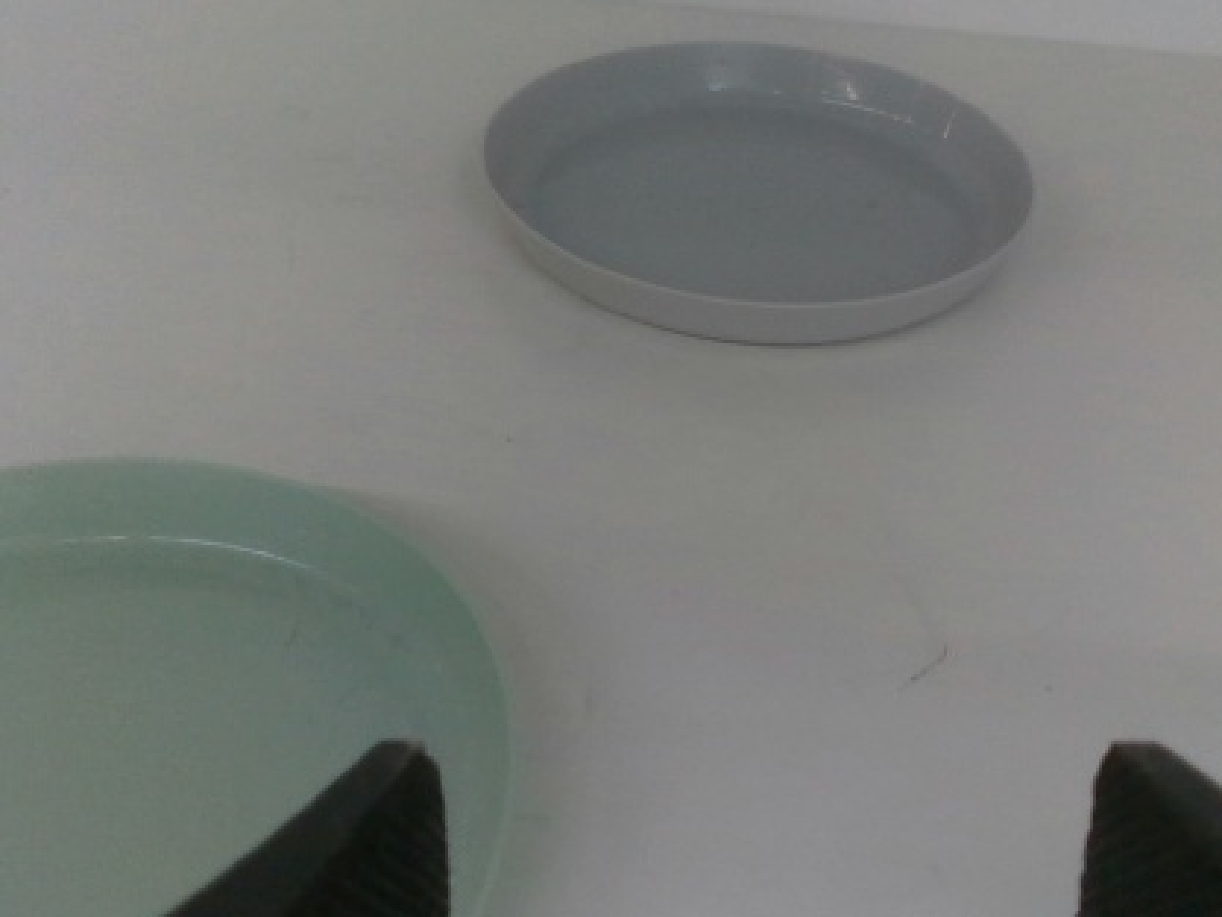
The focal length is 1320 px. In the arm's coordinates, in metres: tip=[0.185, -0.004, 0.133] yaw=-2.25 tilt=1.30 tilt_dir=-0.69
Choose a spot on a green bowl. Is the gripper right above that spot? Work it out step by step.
Green bowl: at (89, 713)
Where the gripper would land: below the picture
Offset right in the picture ≈ -0.130 m
Offset up in the picture ≈ 0.118 m
Picture right, in the arm's axes = (cos(yaw), sin(yaw)) = (cos(-2.25), sin(-2.25)) = (-0.628, -0.778)
Picture up, in the arm's axes = (-sin(yaw), cos(yaw)) = (0.778, -0.628)
Move = offset right * picture right + offset up * picture up = -0.130 * (-0.628, -0.778) + 0.118 * (0.778, -0.628) = (0.173, 0.027) m
Goal = tip + move = (0.185, -0.004) + (0.173, 0.027) = (0.358, 0.023) m
Length of the move = sqrt(0.173^2 + 0.027^2) = 0.175 m
Lined up (within 0.02 m)? 0.175 >= 0.02, so no
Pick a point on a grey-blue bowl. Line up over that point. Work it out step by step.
Grey-blue bowl: at (766, 188)
Where the gripper would land: below the picture
Offset right in the picture ≈ 0.019 m
Offset up in the picture ≈ 0.375 m
Picture right, in the arm's axes = (cos(yaw), sin(yaw)) = (cos(-2.25), sin(-2.25)) = (-0.628, -0.778)
Picture up, in the arm's axes = (-sin(yaw), cos(yaw)) = (0.778, -0.628)
Move = offset right * picture right + offset up * picture up = 0.019 * (-0.628, -0.778) + 0.375 * (0.778, -0.628) = (0.280, -0.250) m
Goal = tip + move = (0.185, -0.004) + (0.280, -0.250) = (0.465, -0.254) m
Length of the move = sqrt(0.280^2 + (-0.250)^2) = 0.375 m
Lined up already (within 0.02 m)? 0.375 >= 0.02, so no
